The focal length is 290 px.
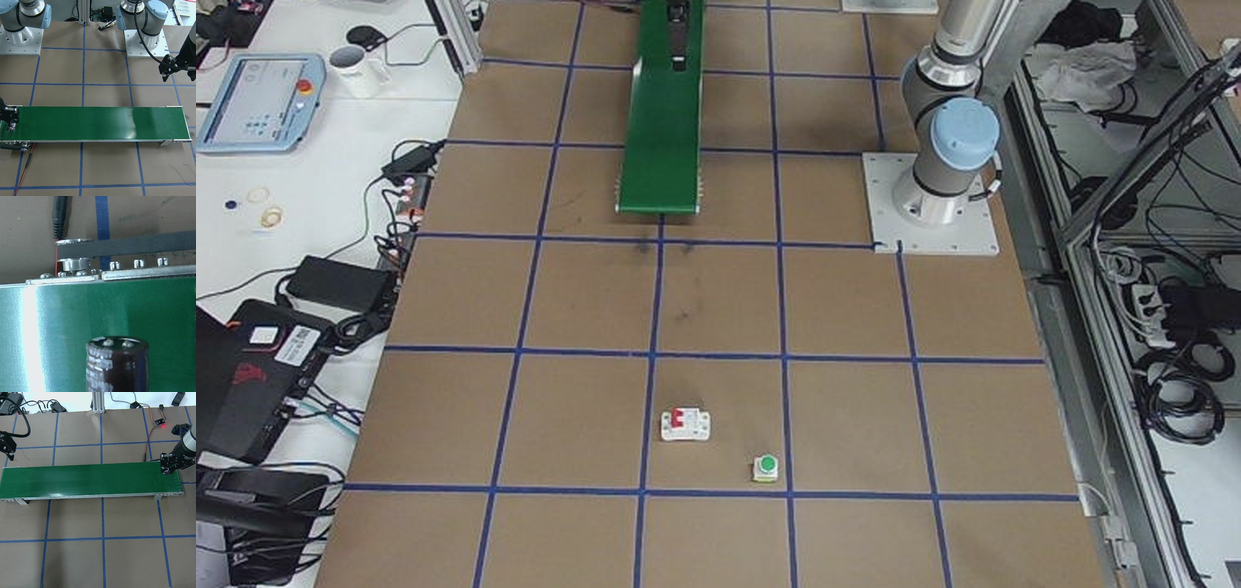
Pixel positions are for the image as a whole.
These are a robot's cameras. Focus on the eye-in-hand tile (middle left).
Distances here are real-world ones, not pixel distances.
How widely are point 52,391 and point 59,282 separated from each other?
7.5cm

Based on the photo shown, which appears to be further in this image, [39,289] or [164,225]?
[164,225]

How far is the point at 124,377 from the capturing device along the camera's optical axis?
12.8 cm

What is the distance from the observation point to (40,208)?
0.799ft

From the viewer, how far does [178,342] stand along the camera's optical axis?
0.554 ft

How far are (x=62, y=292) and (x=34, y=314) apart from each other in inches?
0.99

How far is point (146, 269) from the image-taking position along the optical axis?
0.547 ft

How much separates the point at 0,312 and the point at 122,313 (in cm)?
8.4

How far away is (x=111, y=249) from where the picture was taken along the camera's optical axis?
0.186 meters

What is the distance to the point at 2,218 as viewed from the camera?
0.252m

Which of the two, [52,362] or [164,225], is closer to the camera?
[52,362]

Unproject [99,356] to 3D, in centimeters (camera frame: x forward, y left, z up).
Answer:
(13.1, 0.0, -2.9)

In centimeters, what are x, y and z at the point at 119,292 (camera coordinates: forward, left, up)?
(17.3, -1.3, 0.1)

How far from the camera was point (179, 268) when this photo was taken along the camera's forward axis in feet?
0.533

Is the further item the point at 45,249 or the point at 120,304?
the point at 45,249

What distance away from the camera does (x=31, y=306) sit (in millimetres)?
188

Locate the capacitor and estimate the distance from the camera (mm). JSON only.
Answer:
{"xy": [117, 388], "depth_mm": 128}

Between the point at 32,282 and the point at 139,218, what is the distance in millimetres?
100
